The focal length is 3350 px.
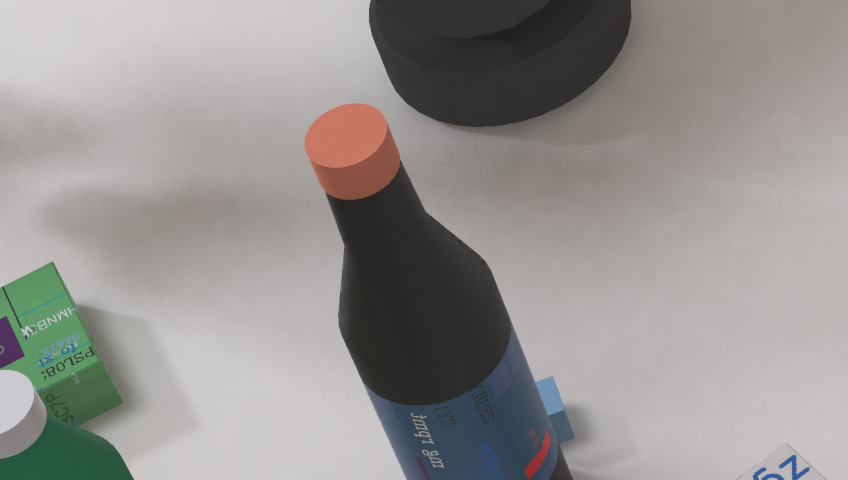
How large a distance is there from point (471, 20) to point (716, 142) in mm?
117

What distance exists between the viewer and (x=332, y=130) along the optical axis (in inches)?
45.97

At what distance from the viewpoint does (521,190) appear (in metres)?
1.45

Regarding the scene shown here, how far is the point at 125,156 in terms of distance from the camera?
1.52 meters

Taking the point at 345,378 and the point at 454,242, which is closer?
the point at 454,242

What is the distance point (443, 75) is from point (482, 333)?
0.26 m

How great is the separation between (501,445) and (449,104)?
0.25 metres

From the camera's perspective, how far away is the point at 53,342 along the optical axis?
1419 millimetres

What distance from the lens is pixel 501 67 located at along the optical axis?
4.749ft

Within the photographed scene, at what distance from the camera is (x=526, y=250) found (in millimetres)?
1422

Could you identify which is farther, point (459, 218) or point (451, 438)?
point (459, 218)

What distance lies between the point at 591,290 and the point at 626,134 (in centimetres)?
8.7

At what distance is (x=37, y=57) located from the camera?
1585 millimetres

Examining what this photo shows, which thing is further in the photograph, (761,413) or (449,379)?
(761,413)

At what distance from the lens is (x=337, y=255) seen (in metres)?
1.45

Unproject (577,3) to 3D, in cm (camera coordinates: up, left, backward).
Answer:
(10.3, -6.7, -146.1)

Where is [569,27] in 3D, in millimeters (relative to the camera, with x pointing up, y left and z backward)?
(92, -63, -1452)
